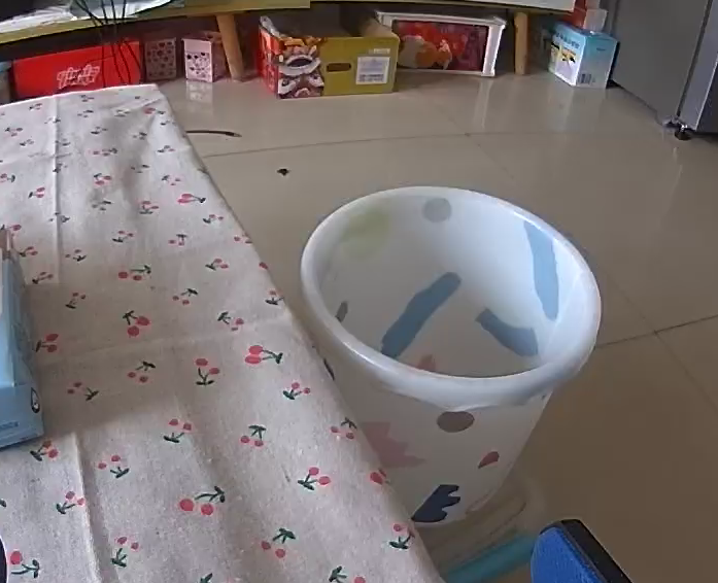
The estimated depth of pixel <532, 58> from the camera is 171 cm.
The estimated depth of pixel <395, 56> from the camera is 134 cm.
The estimated depth of pixel <59, 77> from the camera is 120 cm.
The estimated depth of pixel <336, 423> from the camera is 28 cm.
